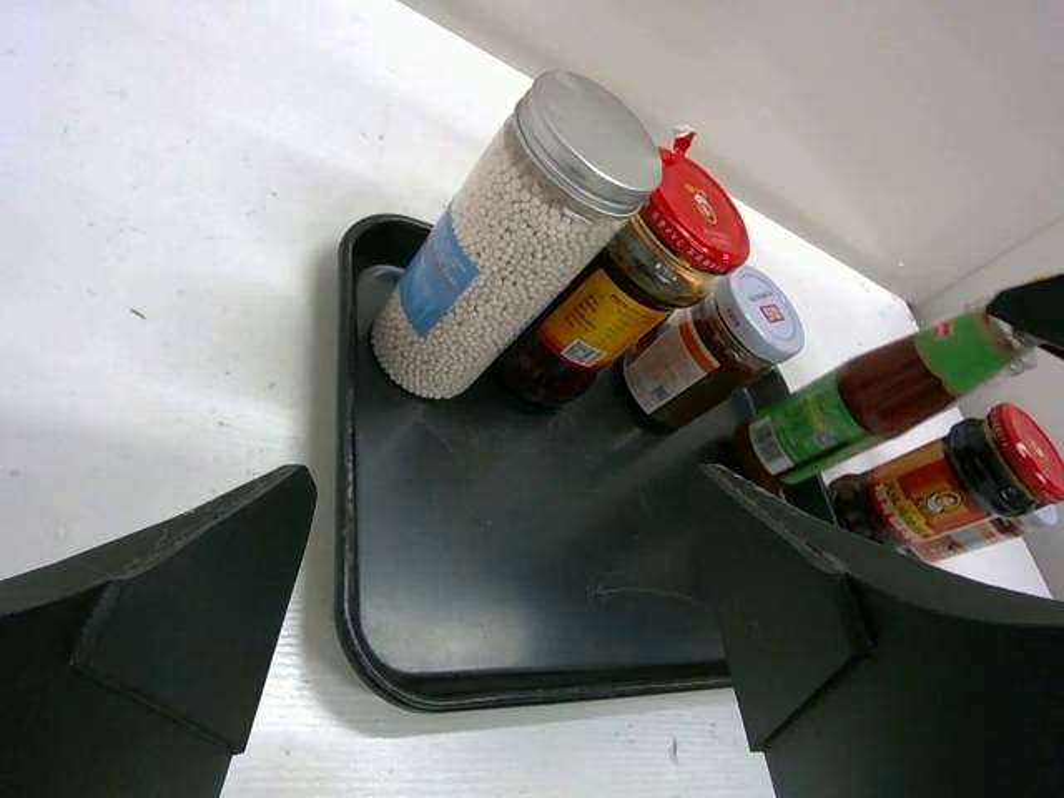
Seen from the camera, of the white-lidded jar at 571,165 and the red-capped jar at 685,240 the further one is the red-capped jar.
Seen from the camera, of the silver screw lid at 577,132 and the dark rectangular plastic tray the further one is the dark rectangular plastic tray.
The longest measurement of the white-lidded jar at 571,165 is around 16 cm.
